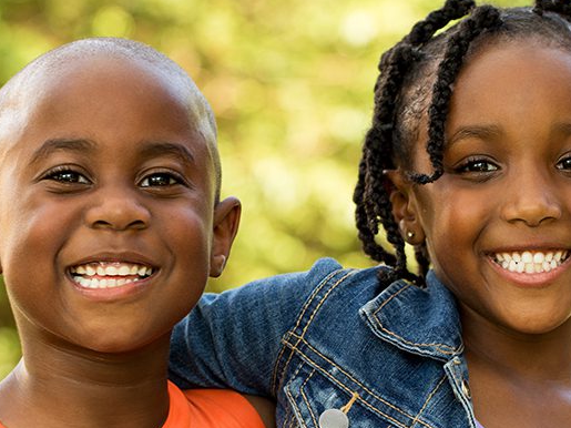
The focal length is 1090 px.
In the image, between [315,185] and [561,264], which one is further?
[315,185]

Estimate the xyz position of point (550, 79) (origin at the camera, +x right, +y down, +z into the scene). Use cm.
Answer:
(59, -30, 244)

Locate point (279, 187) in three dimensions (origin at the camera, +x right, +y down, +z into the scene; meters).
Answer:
(-0.03, -0.12, 4.99)

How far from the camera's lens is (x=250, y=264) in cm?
529

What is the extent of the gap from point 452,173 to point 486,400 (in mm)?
528

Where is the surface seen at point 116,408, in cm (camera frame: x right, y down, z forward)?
(-35, 40, 226)

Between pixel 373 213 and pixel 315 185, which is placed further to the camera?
pixel 315 185

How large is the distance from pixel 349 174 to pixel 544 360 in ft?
8.81

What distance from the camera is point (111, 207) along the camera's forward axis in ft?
6.87

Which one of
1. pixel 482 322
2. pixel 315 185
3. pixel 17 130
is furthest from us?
pixel 315 185

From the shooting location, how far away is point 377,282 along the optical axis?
267 centimetres

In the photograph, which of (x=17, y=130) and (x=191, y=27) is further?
(x=191, y=27)

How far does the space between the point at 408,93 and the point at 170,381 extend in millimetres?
895

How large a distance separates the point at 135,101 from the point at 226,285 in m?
3.34

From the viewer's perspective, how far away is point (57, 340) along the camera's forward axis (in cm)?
224

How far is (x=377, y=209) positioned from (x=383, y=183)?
65 mm

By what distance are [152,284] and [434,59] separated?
3.06 ft

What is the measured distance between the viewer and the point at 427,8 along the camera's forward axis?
5.20 m

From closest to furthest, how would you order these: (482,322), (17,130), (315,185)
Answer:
(17,130)
(482,322)
(315,185)

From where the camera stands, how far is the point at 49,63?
7.41 ft

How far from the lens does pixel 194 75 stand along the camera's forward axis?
17.6ft

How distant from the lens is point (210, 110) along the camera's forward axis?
246cm

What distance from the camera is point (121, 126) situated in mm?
2152
